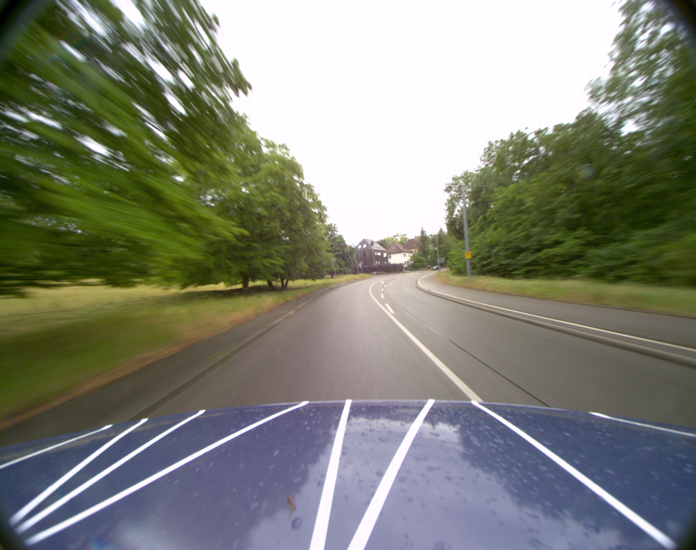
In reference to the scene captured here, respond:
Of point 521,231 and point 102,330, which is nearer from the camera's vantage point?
point 102,330

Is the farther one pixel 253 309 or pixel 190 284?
pixel 190 284

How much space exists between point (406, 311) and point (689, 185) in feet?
65.2

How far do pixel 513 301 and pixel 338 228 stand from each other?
50.8 meters

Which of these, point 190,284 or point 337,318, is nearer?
point 337,318

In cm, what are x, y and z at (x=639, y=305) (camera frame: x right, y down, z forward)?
(870, 82, 732)

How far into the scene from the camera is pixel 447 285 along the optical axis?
2303cm

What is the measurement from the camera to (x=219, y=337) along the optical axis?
673cm

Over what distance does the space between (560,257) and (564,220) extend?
11.5 ft

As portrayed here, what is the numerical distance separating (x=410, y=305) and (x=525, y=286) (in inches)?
215

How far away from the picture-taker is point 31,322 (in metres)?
9.57

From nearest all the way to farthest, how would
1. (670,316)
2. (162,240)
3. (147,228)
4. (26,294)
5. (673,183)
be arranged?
(147,228) → (162,240) → (670,316) → (26,294) → (673,183)

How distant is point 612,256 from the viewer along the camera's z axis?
12452mm

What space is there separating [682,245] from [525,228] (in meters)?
9.33

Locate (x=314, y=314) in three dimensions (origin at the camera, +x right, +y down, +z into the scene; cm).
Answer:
(-153, 158, 1068)

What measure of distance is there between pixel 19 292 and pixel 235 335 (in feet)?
17.7

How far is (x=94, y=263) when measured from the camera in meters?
7.72

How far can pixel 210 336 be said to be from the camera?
648 centimetres

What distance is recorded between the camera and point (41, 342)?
596 cm

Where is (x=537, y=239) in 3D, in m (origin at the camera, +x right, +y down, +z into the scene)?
(12.99, -2.63, 16.89)

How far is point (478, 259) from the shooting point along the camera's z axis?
21729 millimetres

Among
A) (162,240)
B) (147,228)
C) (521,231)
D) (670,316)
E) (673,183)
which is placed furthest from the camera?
(521,231)

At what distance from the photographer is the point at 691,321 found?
586cm
